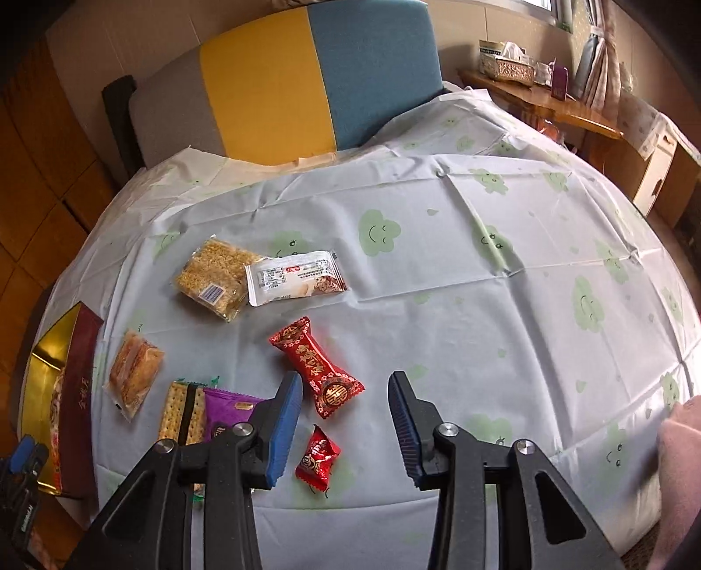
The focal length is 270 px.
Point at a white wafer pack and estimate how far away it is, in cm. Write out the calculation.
Location: (305, 274)
Edge pixels: (248, 284), (338, 269)
Size in pixels = sqrt((338 - 248)^2 + (284 - 269)^2) = 91 px
True size: about 8.7 cm
Distance from the camera = focal length * true size / size in pixels = 270 * 8.7 / 91 = 25.8 cm
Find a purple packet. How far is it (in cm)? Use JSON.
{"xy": [227, 408], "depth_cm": 17.3}
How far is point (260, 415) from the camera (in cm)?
8.6
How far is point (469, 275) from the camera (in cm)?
23.1
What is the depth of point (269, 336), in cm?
23.2
